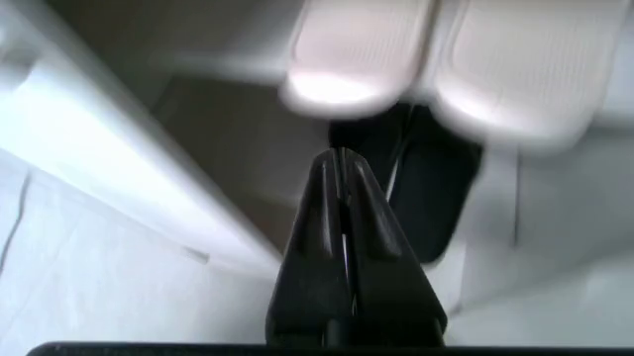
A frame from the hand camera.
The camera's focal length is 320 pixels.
* **measured depth of point (x=118, y=327) (centimetres):** 81
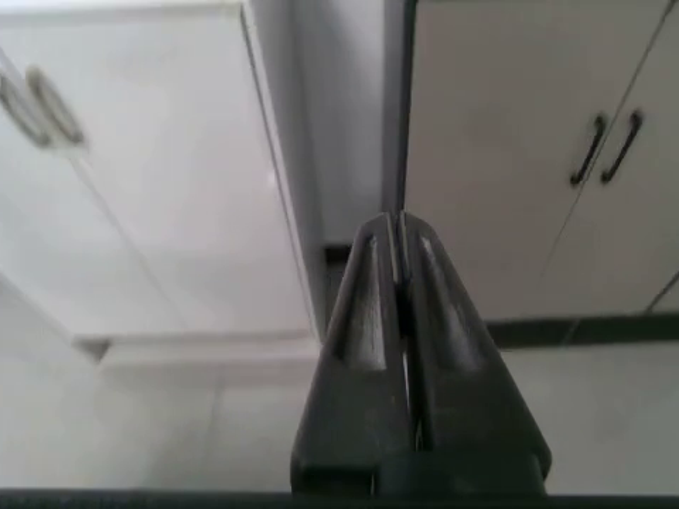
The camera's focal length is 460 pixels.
* **measured depth of point (x=289, y=405) (centimetres):** 110
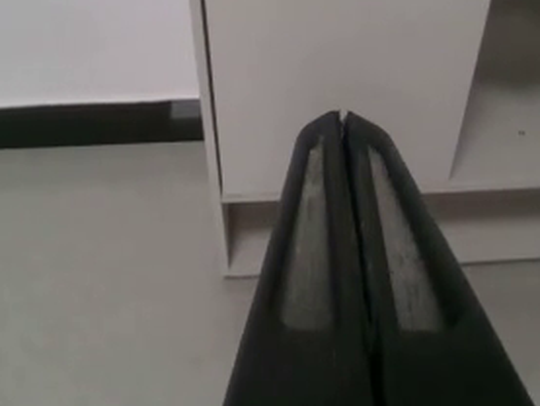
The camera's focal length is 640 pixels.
* **measured depth of point (x=373, y=96) (centimetres):** 65
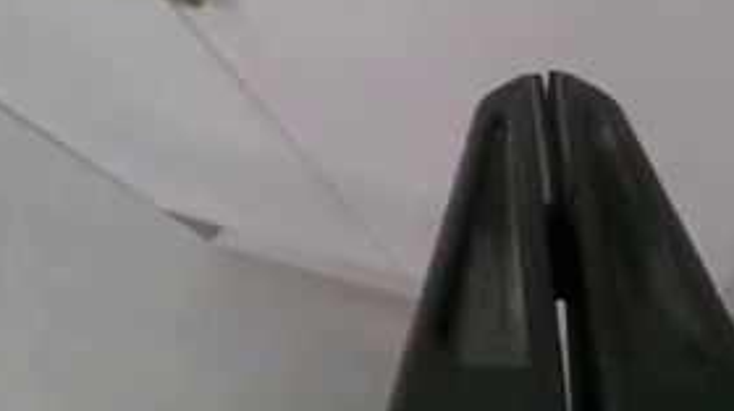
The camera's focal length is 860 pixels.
* **measured depth of point (x=14, y=299) (centimetres):** 119
